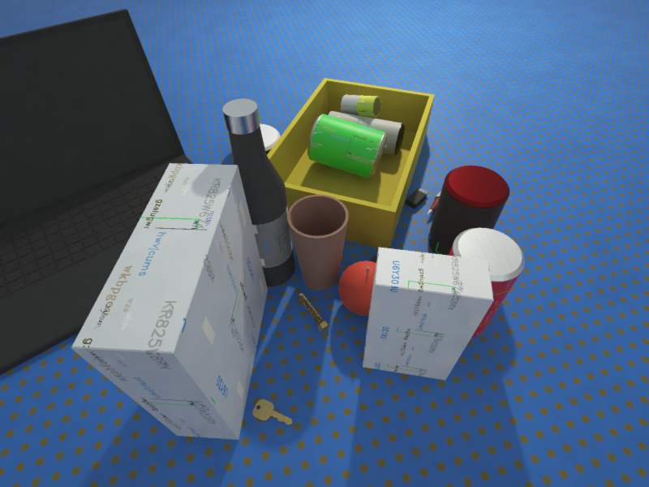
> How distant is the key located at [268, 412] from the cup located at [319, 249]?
About 17.3 centimeters.
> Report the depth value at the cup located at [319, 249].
About 40.1 centimeters.
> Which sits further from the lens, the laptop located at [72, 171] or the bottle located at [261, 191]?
The laptop.
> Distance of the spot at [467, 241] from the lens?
About 36.4 centimeters.
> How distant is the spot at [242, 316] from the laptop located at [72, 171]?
About 39.7 centimeters.
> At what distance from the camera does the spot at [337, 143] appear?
About 56.2 centimeters.
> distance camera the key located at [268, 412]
About 37.8 centimeters.
